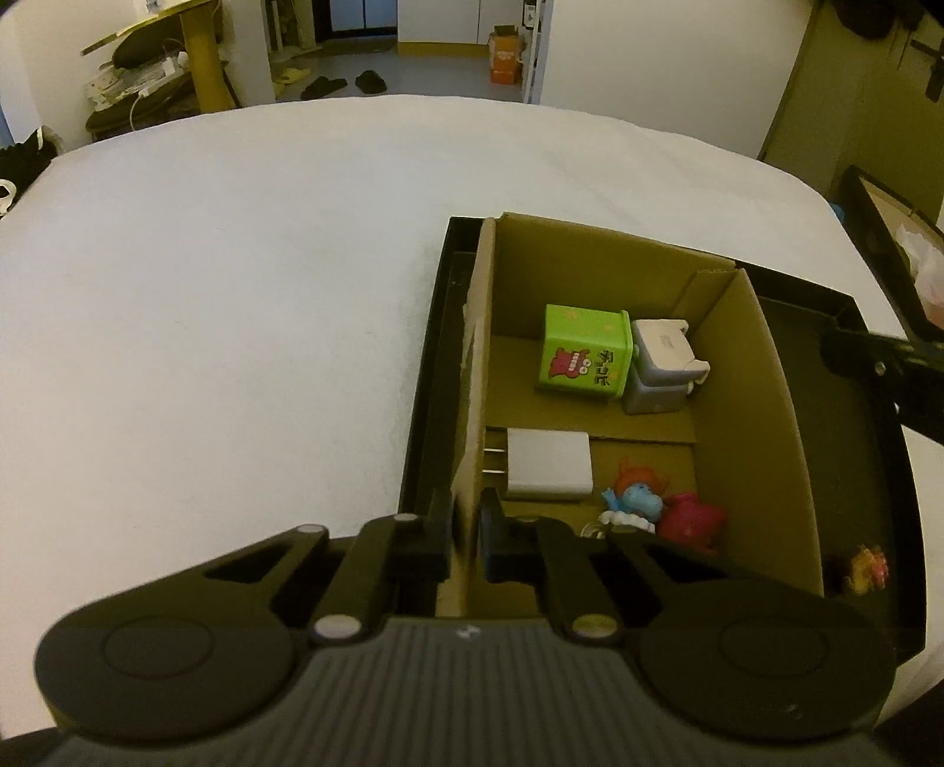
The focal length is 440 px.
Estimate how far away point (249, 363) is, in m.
0.278
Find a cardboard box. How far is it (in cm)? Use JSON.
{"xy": [732, 446], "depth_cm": 20.8}
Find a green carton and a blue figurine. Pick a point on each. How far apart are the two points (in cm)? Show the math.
Green carton: pixel (588, 344), depth ≈ 22.3 cm
Blue figurine: pixel (637, 499), depth ≈ 20.1 cm
Offset in the image plane ≈ 8.0 cm
Depth offset = 22.3 − 20.1 = 2.2 cm
Total distance = √(offset in the image plane² + depth offset²) = √(8.0² + 2.2²) = 8.3 cm
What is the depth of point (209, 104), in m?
0.732
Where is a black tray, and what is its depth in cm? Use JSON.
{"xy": [833, 408], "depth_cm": 27.7}
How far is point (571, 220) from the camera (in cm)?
38.2
